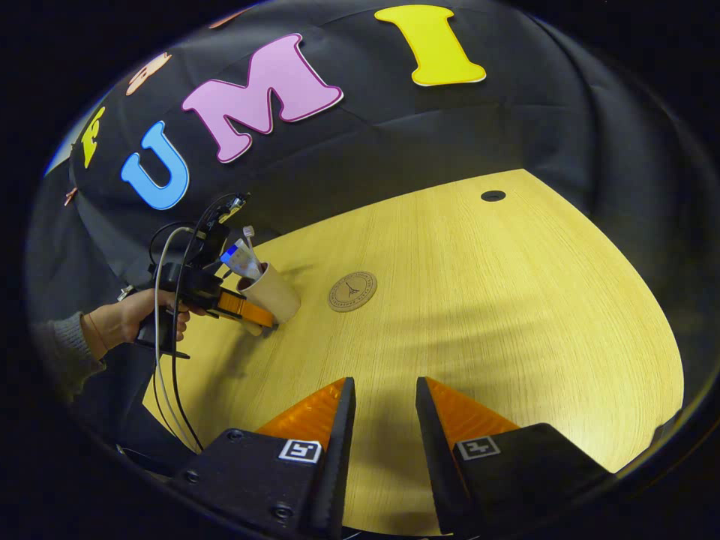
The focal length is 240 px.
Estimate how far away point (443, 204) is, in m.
0.494
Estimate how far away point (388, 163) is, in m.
0.530
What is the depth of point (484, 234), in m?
0.365
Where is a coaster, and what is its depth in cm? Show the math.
Position in the image: (353, 289)
Opposite edges: (328, 303), (376, 279)
Span in the image = √((376 - 328)² + (303 - 279)²) = 54 px
Real span ≈ 9.1 cm
Depth = focal length × real span / span in the image = 240 × 9.1 / 54 = 40.4 cm
